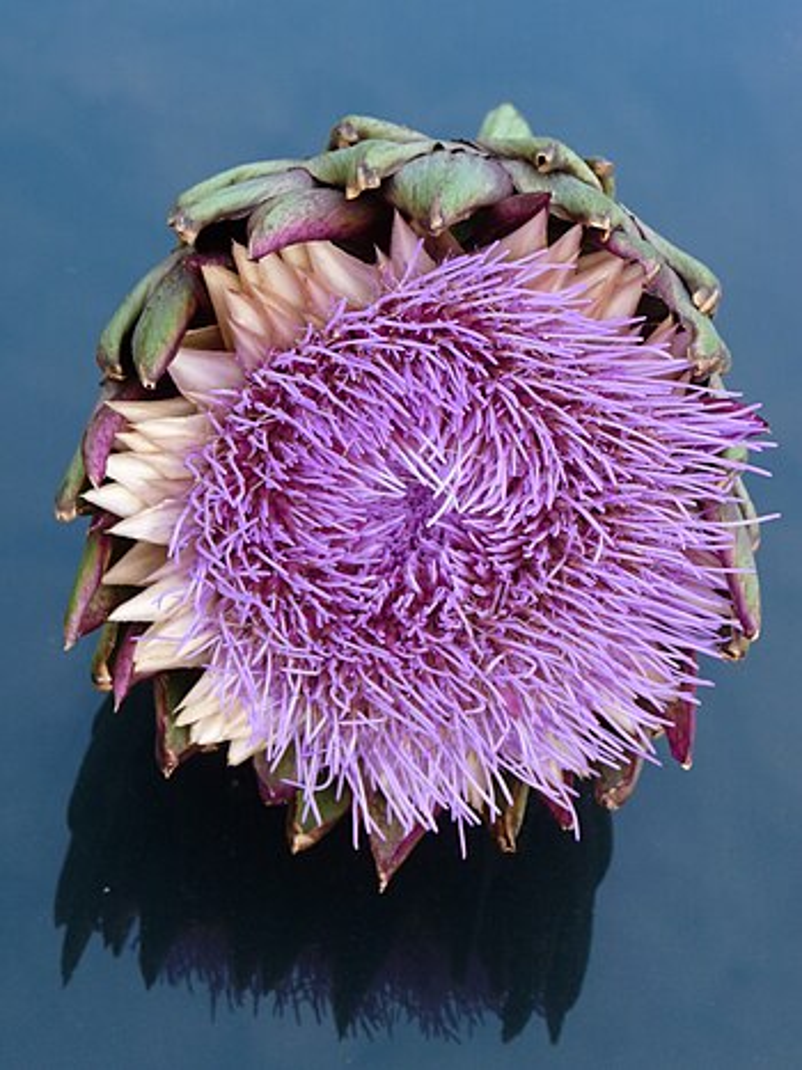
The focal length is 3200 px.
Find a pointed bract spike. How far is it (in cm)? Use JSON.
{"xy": [234, 202], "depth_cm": 51.4}
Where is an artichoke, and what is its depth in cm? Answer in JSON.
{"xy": [415, 484], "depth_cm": 52.8}
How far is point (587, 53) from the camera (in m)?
0.705
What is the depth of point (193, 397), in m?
0.523
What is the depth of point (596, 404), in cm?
52.8
